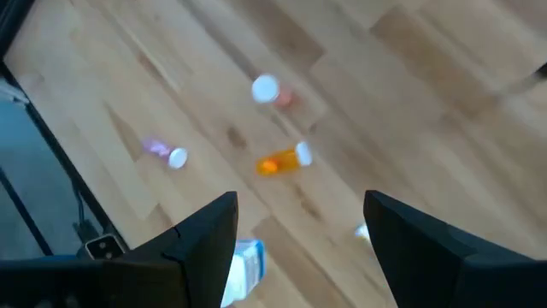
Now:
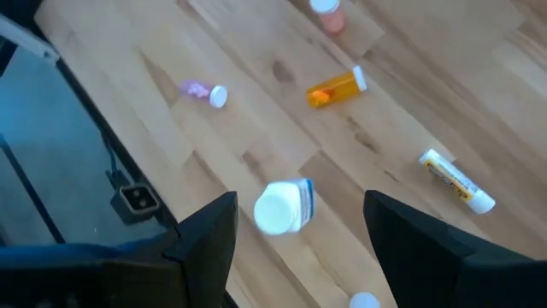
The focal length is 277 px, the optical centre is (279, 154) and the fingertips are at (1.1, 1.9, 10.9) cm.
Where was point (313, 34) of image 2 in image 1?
[264, 106]
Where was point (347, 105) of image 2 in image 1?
[294, 175]
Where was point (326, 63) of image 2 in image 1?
[275, 133]
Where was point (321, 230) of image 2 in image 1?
[272, 290]
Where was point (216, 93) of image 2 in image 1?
[176, 155]
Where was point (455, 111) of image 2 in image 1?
[389, 188]
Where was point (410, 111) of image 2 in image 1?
[349, 184]
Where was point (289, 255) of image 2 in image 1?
out of view
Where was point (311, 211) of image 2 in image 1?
[260, 274]
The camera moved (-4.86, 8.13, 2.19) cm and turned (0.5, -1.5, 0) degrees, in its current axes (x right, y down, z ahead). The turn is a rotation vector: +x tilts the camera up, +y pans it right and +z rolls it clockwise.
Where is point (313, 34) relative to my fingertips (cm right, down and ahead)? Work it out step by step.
Same point in image 1: (264, 106)
Lens distortion: small
Without the rotation = (264, 106) rotated by (-0.5, 1.5, 0) degrees = (271, 109)
Parallax in y = 109 − 34 = 75 px
Pixels from centre = 109 − 154 = -45 px
Depth = (focal length × move down − pixels from centre × move ahead) / parallax = (277 × 8.13 − (-45) × 2.19) / 75 = (2252.01 − (-98.55)) / 75 = 2350.56 / 75 = 31.3 cm
Right of the camera = (x − centre x) × depth / focal length = (313 − 279) × 31.3 / 277 = 3.8 cm
Down from the camera = (y − centre y) × depth / focal length = (34 − 154) × 31.3 / 277 = -13.6 cm
From the fingertips = (right, down, depth) − fingertips = (3.8, -13.6, 31.3) − (1.1, 1.9, 10.9) = (2.7, -15.5, 20.4) cm
Between the fingers? no
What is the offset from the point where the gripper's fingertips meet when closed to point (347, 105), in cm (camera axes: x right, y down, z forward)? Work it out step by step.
Same point in image 1: (294, 175)
Lens distortion: small
Without the rotation = (294, 175) rotated by (-0.5, 1.5, 0) degrees = (301, 177)
Parallax in y = 177 − 105 = 72 px
Pixels from centre = 177 − 154 = 23 px
Depth = (focal length × move down − pixels from centre × move ahead) / parallax = (277 × 8.13 − 23 × 2.19) / 72 = (2252.01 − 50.37) / 72 = 2201.64 / 72 = 30.6 cm
Right of the camera = (x − centre x) × depth / focal length = (347 − 279) × 30.6 / 277 = 7.5 cm
Down from the camera = (y − centre y) × depth / focal length = (105 − 154) × 30.6 / 277 = -5.4 cm
From the fingertips = (right, down, depth) − fingertips = (7.5, -5.4, 30.6) − (1.1, 1.9, 10.9) = (6.4, -7.3, 19.7) cm
Between the fingers? no
